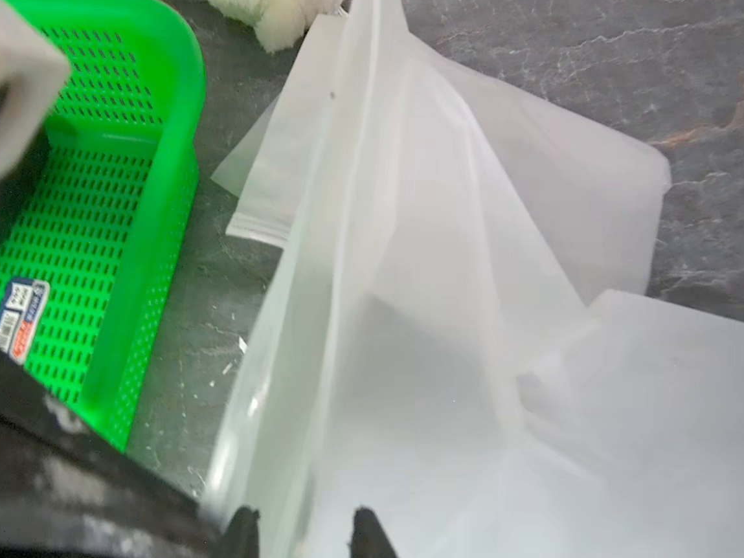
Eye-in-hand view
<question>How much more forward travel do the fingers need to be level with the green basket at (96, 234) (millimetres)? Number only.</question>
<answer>225</answer>
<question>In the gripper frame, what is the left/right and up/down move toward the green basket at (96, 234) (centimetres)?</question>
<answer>15.3 left, then 2.3 down</answer>
